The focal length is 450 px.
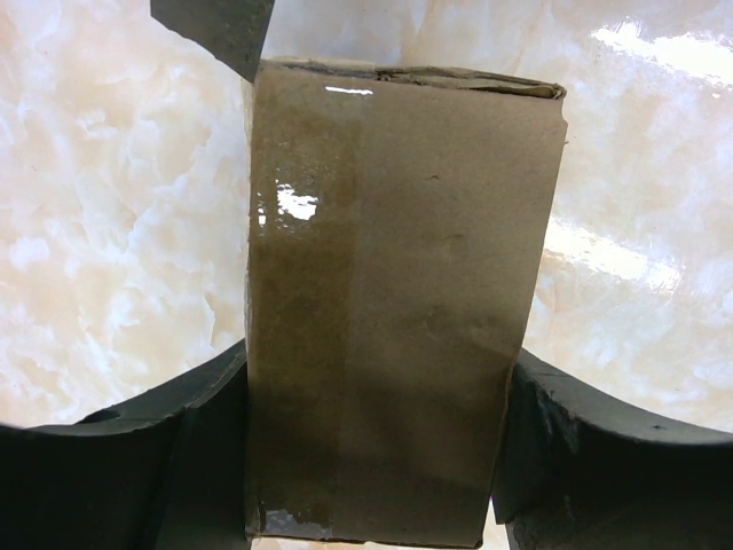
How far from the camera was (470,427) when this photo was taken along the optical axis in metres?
0.103

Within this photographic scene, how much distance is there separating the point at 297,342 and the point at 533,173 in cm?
5.9

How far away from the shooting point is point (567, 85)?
6.77 inches

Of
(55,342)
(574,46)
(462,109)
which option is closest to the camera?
(462,109)

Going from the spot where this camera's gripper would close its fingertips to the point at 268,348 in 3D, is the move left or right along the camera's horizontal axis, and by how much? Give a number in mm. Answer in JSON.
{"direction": "left", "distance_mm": 23}

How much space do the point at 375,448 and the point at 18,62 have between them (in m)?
0.235

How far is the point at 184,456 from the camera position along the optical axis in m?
0.075

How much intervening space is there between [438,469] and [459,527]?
0.019m

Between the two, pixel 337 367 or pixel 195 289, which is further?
pixel 195 289

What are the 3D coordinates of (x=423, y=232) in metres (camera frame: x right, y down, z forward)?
(0.010, -0.009, 0.090)

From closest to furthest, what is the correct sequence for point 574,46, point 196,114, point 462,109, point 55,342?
1. point 462,109
2. point 574,46
3. point 196,114
4. point 55,342

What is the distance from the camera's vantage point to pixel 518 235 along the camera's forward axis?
0.297 ft

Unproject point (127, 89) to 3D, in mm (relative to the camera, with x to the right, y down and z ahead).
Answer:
(-110, -83, 199)

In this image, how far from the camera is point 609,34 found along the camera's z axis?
165 mm

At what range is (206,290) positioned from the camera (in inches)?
8.65

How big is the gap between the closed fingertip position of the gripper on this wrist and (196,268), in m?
0.112

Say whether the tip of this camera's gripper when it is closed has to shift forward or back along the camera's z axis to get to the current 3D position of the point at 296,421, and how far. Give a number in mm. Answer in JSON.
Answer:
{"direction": "back", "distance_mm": 48}

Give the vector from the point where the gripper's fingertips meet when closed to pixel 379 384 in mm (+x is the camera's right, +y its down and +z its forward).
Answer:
(1, 5, -50)

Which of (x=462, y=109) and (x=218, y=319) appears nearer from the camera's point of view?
(x=462, y=109)

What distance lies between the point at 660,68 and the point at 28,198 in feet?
0.947

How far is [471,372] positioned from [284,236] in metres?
0.050

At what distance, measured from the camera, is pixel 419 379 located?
99 millimetres

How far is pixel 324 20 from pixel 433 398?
156 millimetres

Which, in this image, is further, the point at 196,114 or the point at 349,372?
the point at 196,114

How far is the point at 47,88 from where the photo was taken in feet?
0.672

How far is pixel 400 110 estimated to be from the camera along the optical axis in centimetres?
8.3

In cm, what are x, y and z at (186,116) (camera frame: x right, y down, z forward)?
(-8.3, -7.1, 19.8)
